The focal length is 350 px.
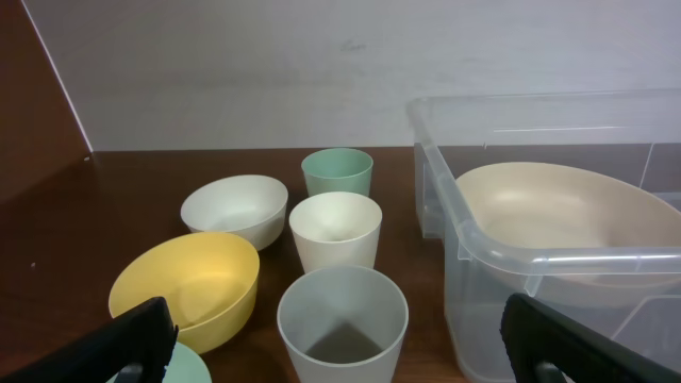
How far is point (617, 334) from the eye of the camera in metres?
0.206

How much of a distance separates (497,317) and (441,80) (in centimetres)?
43.9

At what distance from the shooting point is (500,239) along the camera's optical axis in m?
0.372

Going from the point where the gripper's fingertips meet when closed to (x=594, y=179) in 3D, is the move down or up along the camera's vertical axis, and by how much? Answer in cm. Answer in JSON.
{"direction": "up", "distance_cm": 4.8}

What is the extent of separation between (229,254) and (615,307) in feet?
0.989

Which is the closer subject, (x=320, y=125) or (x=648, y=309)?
(x=648, y=309)

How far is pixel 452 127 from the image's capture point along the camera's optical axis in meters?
0.399

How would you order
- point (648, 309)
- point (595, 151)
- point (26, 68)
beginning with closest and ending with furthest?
1. point (648, 309)
2. point (595, 151)
3. point (26, 68)

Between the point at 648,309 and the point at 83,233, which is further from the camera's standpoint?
the point at 83,233

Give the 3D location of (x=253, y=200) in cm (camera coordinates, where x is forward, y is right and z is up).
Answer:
(44.5, -11.4, -1.0)

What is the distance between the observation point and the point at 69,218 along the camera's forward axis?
473 millimetres

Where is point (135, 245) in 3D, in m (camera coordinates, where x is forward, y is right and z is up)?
(0.411, -0.248, -0.063)

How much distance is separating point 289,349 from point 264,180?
278 millimetres

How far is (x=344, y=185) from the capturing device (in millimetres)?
350

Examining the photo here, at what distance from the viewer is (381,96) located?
1.926ft

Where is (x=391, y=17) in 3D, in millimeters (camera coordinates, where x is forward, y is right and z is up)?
(529, 75, 269)

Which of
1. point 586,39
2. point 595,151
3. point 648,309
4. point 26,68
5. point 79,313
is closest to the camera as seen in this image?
point 648,309

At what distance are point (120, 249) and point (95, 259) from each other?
27mm

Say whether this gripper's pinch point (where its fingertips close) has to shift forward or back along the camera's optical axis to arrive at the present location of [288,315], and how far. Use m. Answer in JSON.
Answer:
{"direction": "forward", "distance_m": 0.121}

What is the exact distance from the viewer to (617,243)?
341mm

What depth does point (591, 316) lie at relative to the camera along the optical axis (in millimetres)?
198

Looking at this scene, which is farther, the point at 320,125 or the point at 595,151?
the point at 320,125

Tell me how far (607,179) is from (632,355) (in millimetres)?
390

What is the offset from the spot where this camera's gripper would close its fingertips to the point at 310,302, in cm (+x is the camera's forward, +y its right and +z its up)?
(14.1, -2.1, -4.2)

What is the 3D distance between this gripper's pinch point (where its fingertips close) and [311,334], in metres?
0.167

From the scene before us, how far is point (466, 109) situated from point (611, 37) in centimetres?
32.7

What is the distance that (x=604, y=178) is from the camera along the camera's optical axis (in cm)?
37.1
